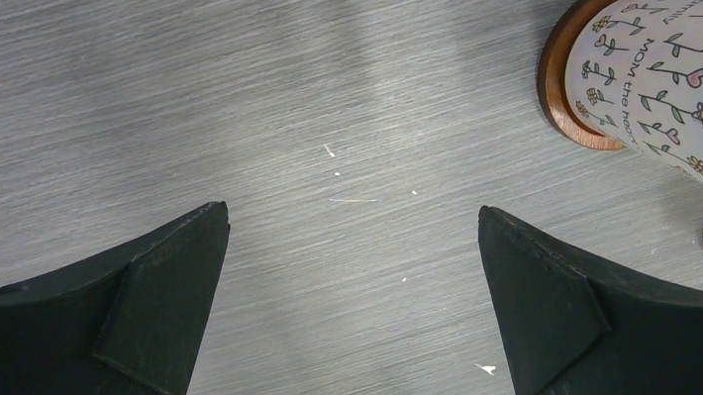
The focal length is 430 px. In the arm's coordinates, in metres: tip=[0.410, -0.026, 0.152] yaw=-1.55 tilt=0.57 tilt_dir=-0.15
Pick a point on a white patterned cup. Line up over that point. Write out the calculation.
White patterned cup: pixel (669, 53)
Spot straight below the gripper: (332, 123)
Error right in the image ≈ 0.147 m
Error up in the image ≈ 0.050 m
Image right, in the arm's axes = (cos(yaw), sin(yaw)) = (cos(-1.55), sin(-1.55)) = (0.021, -1.000)
Image up, in the arm's axes = (-sin(yaw), cos(yaw)) = (1.000, 0.021)
Move = error right × image right + error up × image up = 0.147 × (0.021, -1.000) + 0.050 × (1.000, 0.021) = (0.053, -0.146) m
New position = tip + move = (0.410, -0.026) + (0.053, -0.146) = (0.463, -0.172) m
Length of the move = √(0.053² + (-0.146)²) = 0.155 m
Lined up before the move (within 0.02 m)? 0.155 ≥ 0.02, so no
